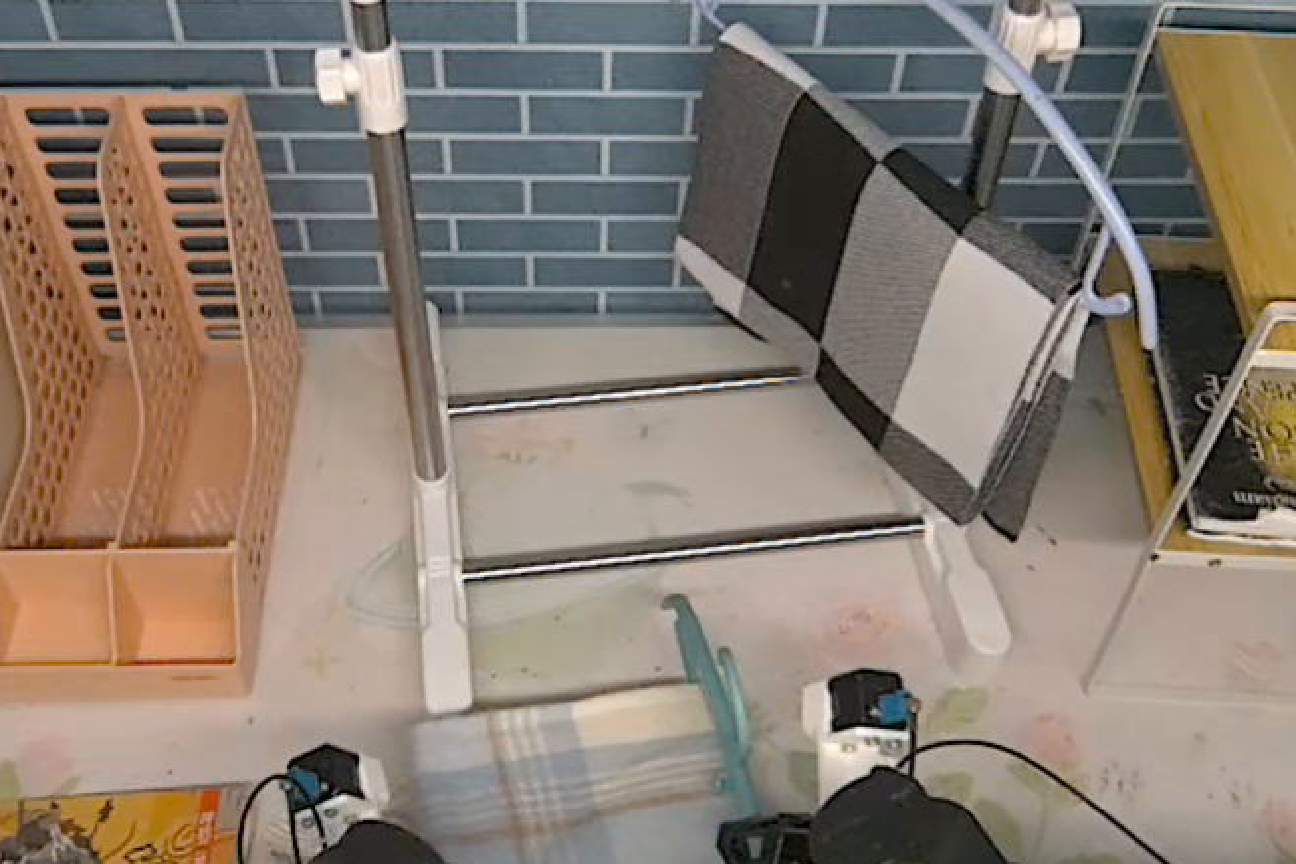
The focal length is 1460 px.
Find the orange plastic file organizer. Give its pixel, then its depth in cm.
(151, 421), 105.6 cm
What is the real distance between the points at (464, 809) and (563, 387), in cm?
39.4
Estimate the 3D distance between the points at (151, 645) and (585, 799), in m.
0.34
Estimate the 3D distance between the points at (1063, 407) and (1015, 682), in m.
0.23
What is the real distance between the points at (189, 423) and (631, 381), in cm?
35.1
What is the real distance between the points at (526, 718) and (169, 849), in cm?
23.7
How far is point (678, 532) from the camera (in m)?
1.11
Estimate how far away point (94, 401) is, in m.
1.17
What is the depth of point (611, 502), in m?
1.13
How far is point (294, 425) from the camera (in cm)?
116.4
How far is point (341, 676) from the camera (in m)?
1.01
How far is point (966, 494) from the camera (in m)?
0.96
